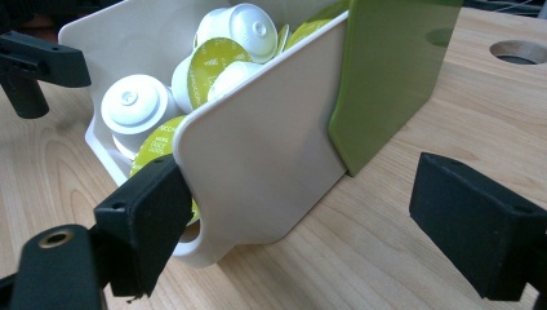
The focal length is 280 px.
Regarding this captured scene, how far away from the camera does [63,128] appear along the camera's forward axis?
0.29 metres

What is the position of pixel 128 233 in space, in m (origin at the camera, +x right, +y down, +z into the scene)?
(-0.031, 0.017, 0.061)

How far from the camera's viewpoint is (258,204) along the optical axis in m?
0.13

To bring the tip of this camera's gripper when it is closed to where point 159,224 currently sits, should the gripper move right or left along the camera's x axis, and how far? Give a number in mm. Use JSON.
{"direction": "left", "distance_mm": 37}

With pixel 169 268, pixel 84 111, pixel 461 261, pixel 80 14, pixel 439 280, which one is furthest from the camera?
pixel 84 111

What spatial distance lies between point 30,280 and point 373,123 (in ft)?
0.55

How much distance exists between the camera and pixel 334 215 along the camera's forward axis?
7.06 inches

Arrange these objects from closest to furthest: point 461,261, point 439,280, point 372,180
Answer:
1. point 461,261
2. point 439,280
3. point 372,180

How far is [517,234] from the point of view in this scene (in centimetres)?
6.1

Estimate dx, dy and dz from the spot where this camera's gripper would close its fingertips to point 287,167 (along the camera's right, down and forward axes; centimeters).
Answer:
(-0.2, -0.1, 1.6)

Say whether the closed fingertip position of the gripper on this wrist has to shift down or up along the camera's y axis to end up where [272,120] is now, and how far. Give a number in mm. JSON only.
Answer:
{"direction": "up", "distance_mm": 18}

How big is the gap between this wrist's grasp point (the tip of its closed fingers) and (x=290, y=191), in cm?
3.9

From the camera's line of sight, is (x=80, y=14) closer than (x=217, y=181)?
No

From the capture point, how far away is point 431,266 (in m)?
0.15

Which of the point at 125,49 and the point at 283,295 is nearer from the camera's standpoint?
the point at 283,295

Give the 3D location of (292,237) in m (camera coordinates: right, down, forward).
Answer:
(0.012, 0.051, 0.173)

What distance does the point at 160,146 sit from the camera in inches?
5.41

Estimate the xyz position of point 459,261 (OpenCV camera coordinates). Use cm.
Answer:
(5.1, 2.9, 7.5)

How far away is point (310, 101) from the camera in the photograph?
0.12 m

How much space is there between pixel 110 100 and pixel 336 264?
16.1cm

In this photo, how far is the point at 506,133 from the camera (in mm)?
206

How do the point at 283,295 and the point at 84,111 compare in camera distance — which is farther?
the point at 84,111

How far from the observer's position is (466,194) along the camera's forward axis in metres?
0.07

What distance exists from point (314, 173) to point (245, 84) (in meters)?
0.09

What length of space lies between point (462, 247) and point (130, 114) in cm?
16.5

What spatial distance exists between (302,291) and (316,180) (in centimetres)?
6.1

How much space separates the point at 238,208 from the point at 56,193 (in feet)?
0.66
